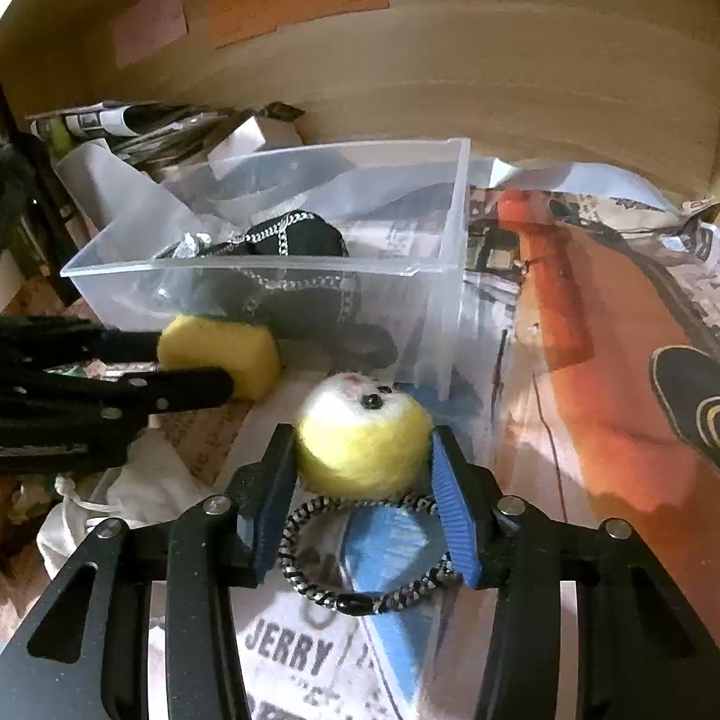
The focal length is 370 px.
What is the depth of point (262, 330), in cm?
16.8
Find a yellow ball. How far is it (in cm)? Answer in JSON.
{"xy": [362, 434], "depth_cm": 10.6}
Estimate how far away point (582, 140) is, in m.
0.252
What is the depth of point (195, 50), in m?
0.292
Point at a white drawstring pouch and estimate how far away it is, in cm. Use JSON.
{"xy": [143, 482], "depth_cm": 10.4}
